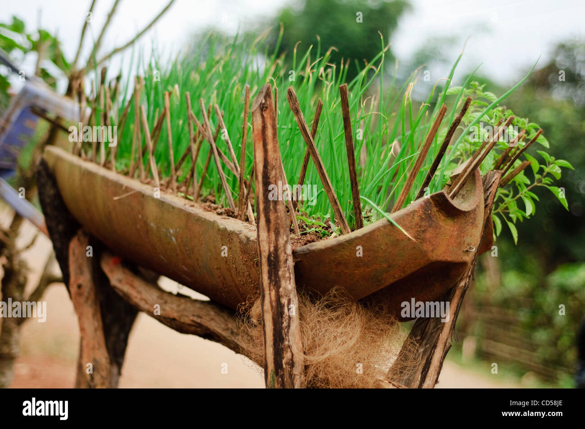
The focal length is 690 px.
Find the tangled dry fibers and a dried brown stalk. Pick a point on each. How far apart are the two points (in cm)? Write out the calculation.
Tangled dry fibers: at (339, 340), depth ~ 140.6 cm
Dried brown stalk: at (317, 159), depth ~ 139.4 cm
Gap across the image ~ 36.9 cm
Depth gap = 140.6 - 139.4 = 1.2 cm
Total distance = sqrt(gap across the image**2 + depth gap**2) = sqrt(36.9**2 + 1.2**2) = 36.9 cm
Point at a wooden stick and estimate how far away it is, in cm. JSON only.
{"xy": [275, 257], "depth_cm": 136.6}
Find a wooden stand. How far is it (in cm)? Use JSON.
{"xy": [209, 319], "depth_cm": 188.1}
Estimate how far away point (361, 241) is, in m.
1.327
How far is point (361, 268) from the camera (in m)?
1.358
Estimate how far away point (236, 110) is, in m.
1.915
